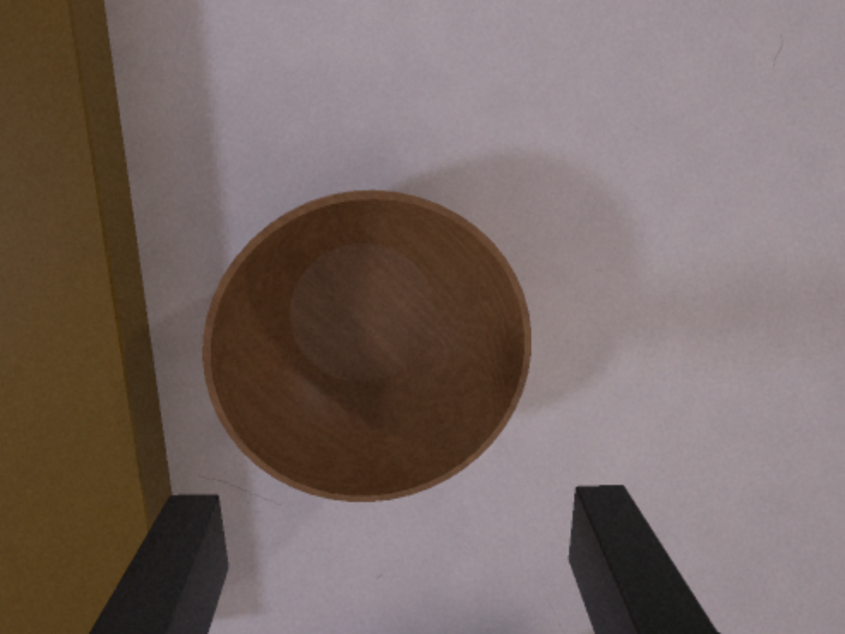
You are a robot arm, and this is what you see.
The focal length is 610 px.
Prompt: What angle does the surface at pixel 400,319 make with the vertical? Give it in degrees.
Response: 90 deg.

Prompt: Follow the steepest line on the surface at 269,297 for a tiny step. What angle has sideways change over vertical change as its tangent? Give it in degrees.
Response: 41 deg.

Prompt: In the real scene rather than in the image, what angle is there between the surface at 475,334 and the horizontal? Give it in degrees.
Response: 57 deg.

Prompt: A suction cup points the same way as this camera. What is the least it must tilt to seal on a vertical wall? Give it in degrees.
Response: 70 deg.

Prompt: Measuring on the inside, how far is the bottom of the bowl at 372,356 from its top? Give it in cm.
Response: 4.0 cm.

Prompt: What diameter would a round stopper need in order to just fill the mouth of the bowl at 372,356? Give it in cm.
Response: 9.0 cm.

